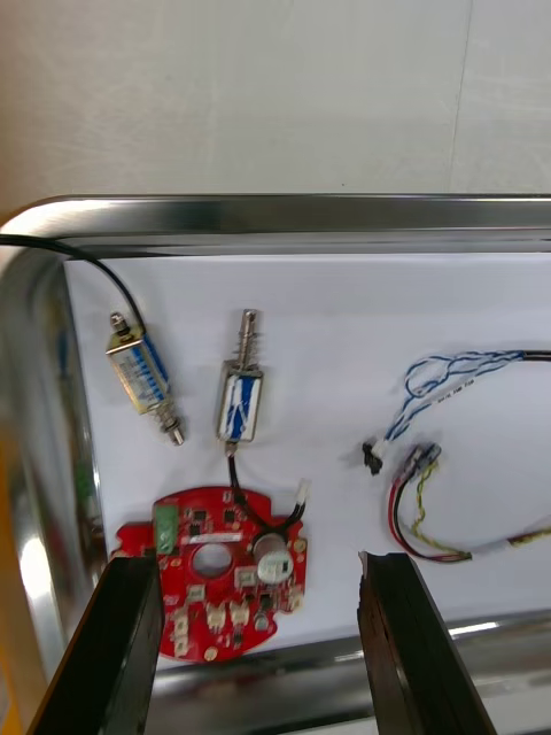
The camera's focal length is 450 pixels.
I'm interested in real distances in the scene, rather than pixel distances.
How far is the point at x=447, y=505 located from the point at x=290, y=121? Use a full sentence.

As the crow flies, the point at x=447, y=505 to the point at x=290, y=121 is 19.7cm.

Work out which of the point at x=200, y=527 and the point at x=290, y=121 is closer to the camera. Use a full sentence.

In the comparison between the point at x=200, y=527 and the point at x=290, y=121, the closer to the camera is the point at x=290, y=121.

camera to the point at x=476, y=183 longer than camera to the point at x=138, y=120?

Yes.

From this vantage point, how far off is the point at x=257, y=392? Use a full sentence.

Relative to the camera, the point at x=257, y=392 sits at a depth of 18.8cm.

